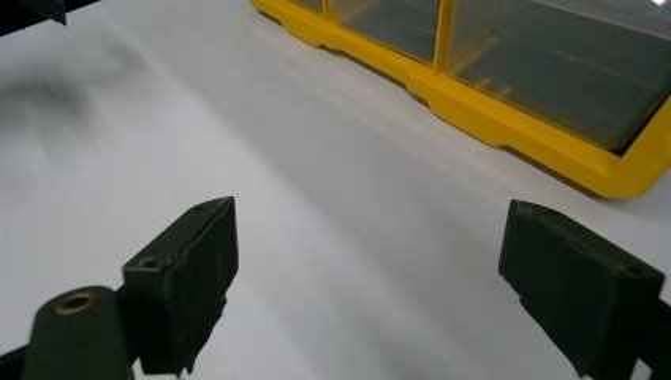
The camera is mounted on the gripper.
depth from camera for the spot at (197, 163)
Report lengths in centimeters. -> 25.2 centimeters
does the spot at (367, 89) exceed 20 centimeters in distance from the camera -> yes
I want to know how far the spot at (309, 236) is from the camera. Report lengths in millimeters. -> 201 millimeters
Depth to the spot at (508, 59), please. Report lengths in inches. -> 7.7 inches
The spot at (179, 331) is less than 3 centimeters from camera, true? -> no
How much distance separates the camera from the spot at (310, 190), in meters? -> 0.222 meters
